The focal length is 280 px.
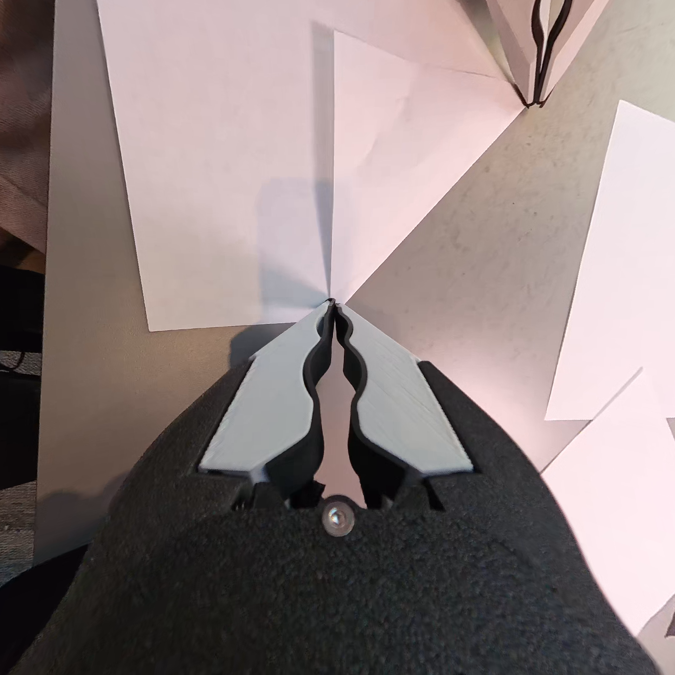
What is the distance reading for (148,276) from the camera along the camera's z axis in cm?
13.0

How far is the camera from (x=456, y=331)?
0.179 metres

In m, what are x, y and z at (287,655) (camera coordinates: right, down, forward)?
(-0.007, 0.042, 0.038)

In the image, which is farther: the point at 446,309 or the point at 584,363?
the point at 584,363

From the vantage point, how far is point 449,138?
0.509 ft

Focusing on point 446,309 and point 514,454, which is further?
point 446,309

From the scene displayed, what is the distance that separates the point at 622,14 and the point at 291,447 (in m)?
0.301

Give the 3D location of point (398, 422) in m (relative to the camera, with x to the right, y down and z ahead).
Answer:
(0.016, 0.022, 0.075)

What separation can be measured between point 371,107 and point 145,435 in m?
0.199

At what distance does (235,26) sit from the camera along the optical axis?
121 millimetres

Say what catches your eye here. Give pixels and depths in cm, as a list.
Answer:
- white paper sheet (219, 164): 12.9 cm
- grey worktop (475, 263): 17.4 cm

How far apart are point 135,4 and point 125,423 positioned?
0.177 metres

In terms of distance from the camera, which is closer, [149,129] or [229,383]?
[229,383]

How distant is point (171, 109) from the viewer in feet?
0.396

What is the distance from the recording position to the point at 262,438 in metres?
0.071

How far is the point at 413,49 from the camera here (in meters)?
0.142

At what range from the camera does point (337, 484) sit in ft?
0.578

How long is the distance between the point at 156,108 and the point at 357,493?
0.734ft
